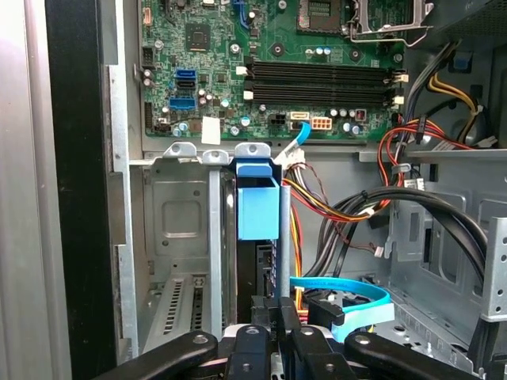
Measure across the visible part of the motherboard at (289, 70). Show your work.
Physical size ≈ 23.8 cm
Opposite edges: (142, 70), (401, 70)
Size in pixels = 401 − 142 = 259 px
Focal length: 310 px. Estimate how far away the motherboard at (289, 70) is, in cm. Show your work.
Depth = focal length × physical size / size in pixels = 310 × 23.8 / 259 = 28.5 cm
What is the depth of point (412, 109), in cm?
30.1
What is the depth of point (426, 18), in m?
0.280
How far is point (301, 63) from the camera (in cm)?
28.7
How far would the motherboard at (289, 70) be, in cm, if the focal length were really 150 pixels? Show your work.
Depth = focal length × physical size / size in pixels = 150 × 23.8 / 259 = 13.8 cm
